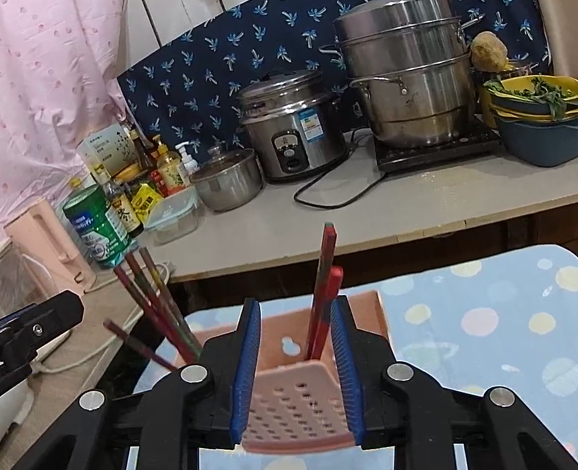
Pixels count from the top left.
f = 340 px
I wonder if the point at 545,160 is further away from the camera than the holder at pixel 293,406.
yes

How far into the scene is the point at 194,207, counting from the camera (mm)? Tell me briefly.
The estimated depth of the point at 194,207 from the camera is 814 mm.

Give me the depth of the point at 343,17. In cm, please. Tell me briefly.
The depth of the point at 343,17 is 59.9 cm.

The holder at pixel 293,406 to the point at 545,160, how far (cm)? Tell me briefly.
The 3D distance between the holder at pixel 293,406 and the point at 545,160 comes to 61.3 cm.

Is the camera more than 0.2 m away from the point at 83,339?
yes

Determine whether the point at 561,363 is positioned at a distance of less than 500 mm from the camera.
yes

